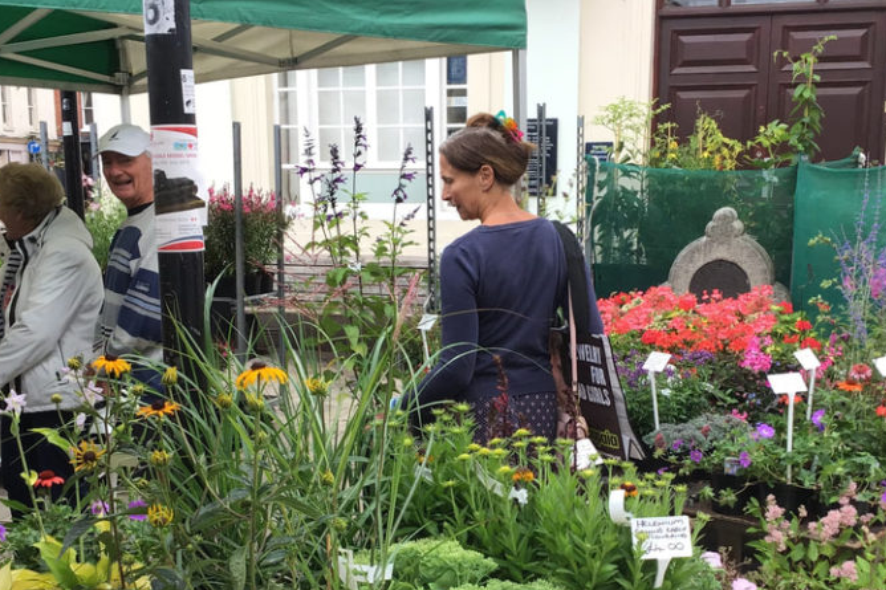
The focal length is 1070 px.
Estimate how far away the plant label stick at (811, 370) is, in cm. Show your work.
Edge pixels: (796, 351), (810, 420)
Actual span ≈ 23.0 cm
Span in pixels = √((810 - 796)² + (420 - 351)²) = 70 px
Depth = focal length · actual span / span in pixels = 1070 · 23.0 / 70 = 351.6 cm
